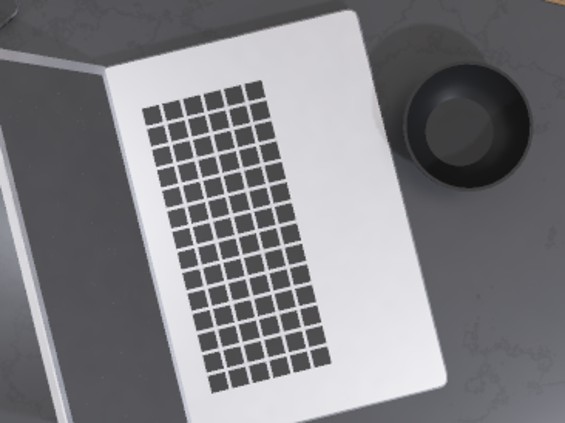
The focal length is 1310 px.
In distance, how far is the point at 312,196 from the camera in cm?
118.2

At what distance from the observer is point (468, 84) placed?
1199 mm

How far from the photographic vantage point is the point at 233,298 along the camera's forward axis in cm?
116.9

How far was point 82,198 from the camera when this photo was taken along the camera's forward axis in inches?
42.15

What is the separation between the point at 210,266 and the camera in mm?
1170

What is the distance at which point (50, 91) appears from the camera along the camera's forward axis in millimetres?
1065

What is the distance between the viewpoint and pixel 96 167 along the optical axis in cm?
110.9

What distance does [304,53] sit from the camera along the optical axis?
3.909 feet

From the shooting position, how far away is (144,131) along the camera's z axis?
46.27 inches
